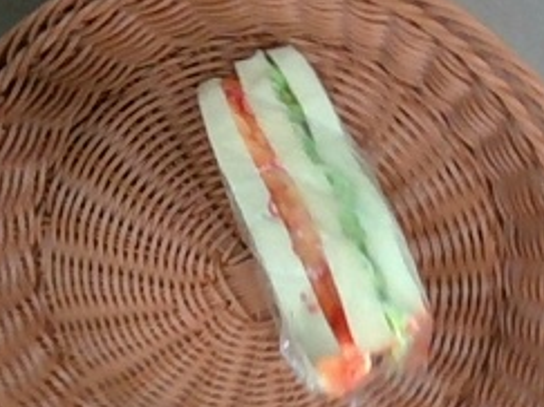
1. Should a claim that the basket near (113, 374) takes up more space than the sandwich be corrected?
No
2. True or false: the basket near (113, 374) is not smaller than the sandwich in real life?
True
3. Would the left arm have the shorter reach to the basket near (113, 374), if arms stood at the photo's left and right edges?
Yes
